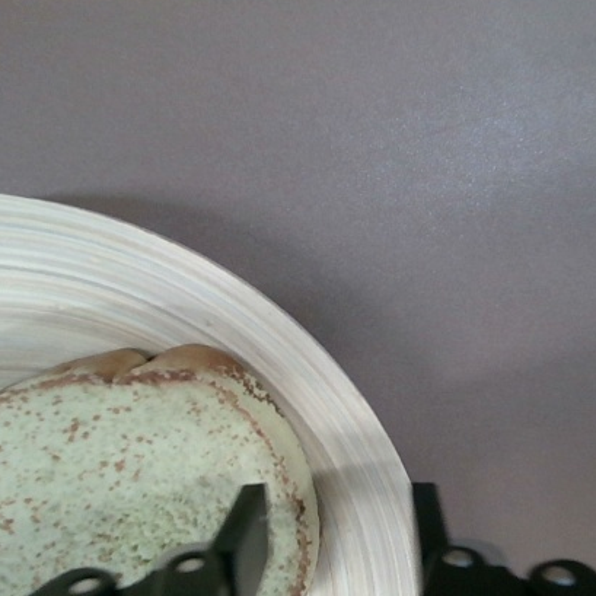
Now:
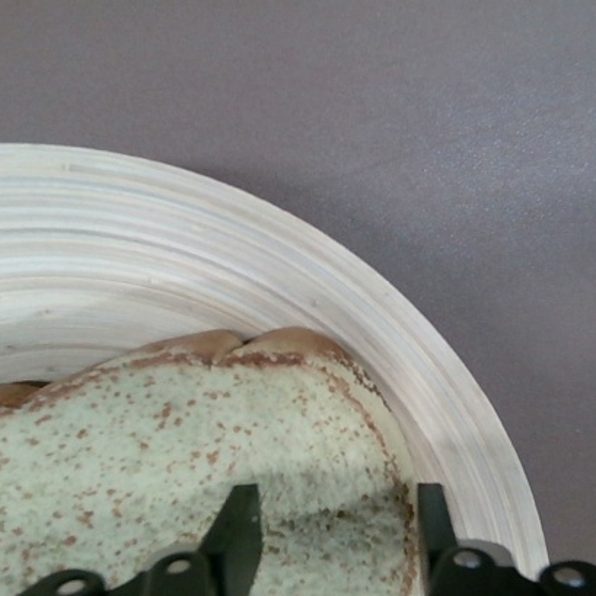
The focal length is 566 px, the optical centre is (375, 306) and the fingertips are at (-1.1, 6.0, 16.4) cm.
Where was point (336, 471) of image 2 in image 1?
[230, 473]
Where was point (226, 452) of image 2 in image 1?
[131, 460]
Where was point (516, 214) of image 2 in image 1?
[409, 228]
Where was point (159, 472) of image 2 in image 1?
[71, 481]
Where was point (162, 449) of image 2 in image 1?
[73, 460]
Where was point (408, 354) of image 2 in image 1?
[294, 365]
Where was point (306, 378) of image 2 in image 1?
[198, 392]
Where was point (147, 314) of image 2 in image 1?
[58, 336]
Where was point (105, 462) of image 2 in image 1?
[21, 474]
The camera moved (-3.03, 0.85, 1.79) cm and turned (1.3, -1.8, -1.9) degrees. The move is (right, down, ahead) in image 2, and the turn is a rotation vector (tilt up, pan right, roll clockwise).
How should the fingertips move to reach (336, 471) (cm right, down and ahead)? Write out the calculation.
In image 1: (230, 473)
Lens distortion: small
Without the rotation = (230, 473) rotated by (-1.3, 1.8, 1.9) degrees = (242, 481)
Parallax in x = 242 - 336 = -94 px
Pixels from centre = 242 - 375 = -133 px
Depth = (focal length * move right - pixels from centre * move ahead) / parallax = (566 * (-3.03) - (-133) * 1.79) / (-94) = (-1714.98 - (-238.07)) / (-94) = -1476.91 / (-94) = 15.7 cm
Right of the camera = (x - centre x) * depth / focal length = (336 - 375) * 15.7 / 566 = -1.1 cm
Down from the camera = (y - centre y) * depth / focal length = (471 - 306) * 15.7 / 566 = 4.6 cm
From the fingertips = (right, down, depth) - fingertips = (-1.1, 4.6, 15.7) - (-1.1, 6.0, 16.4) = (0.0, -1.4, -0.7) cm
If I closed now, would that point be between the fingertips? maybe
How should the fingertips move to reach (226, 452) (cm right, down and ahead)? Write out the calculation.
In image 1: (131, 460)
Lens distortion: small
Without the rotation = (131, 460) rotated by (-1.3, 1.8, 1.9) degrees = (145, 464)
Parallax in x = 145 - 226 = -81 px
Pixels from centre = 145 - 375 = -230 px
Depth = (focal length * move right - pixels from centre * move ahead) / parallax = (566 * (-3.03) - (-230) * 1.79) / (-81) = (-1714.98 - (-411.7)) / (-81) = -1303.28 / (-81) = 16.1 cm
Right of the camera = (x - centre x) * depth / focal length = (226 - 375) * 16.1 / 566 = -4.2 cm
Down from the camera = (y - centre y) * depth / focal length = (452 - 306) * 16.1 / 566 = 4.2 cm
From the fingertips = (right, down, depth) - fingertips = (-4.2, 4.2, 16.1) - (-1.1, 6.0, 16.4) = (-3.1, -1.8, -0.3) cm
If I closed now, would that point be between the fingertips? no
